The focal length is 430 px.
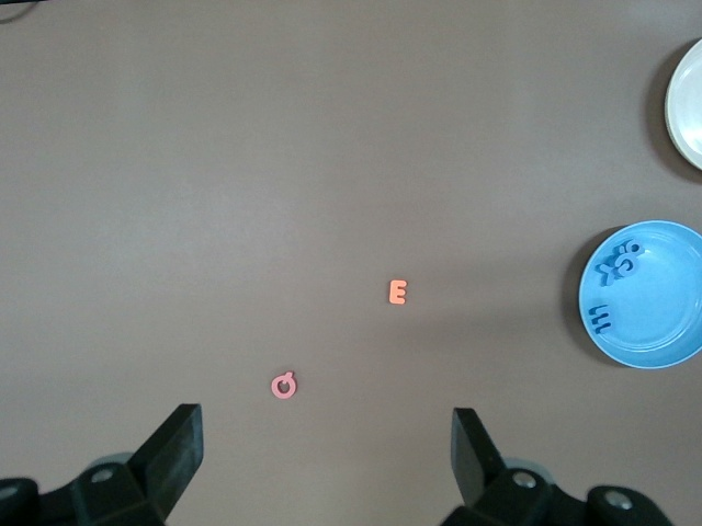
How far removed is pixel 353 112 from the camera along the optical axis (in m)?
0.56

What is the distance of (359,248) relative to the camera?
574mm

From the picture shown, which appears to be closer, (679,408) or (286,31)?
(286,31)

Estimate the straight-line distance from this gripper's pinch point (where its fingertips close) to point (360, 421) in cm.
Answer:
45.1

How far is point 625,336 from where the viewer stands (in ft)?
1.89

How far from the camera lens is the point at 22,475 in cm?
58.9

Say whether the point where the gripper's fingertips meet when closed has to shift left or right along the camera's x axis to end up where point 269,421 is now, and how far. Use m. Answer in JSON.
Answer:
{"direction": "left", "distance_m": 0.108}

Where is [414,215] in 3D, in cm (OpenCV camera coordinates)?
(8.0, -7.0, 57.2)

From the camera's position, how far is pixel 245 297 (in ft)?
1.89

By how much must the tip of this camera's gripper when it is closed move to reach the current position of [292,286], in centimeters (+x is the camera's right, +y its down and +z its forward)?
(-7.4, -3.7, 41.3)

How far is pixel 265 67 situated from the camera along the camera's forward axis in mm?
558

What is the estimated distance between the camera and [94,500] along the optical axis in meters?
0.10

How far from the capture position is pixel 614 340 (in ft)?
1.89

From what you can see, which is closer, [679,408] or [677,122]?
[677,122]

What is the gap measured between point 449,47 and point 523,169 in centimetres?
18.9

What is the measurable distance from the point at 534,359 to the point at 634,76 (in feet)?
1.33

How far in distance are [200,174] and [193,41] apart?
0.17 metres

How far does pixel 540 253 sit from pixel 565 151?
0.14 meters

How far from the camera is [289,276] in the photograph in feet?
1.89

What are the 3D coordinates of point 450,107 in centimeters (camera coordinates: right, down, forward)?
(12.8, -21.3, 56.4)

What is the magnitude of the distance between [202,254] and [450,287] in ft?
1.11

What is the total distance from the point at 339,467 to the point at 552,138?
0.54 meters

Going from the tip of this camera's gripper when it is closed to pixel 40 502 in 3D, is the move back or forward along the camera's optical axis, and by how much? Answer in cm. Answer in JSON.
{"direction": "back", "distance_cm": 6.1}

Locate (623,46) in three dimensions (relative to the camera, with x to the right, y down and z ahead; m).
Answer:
(0.358, -0.295, 0.561)
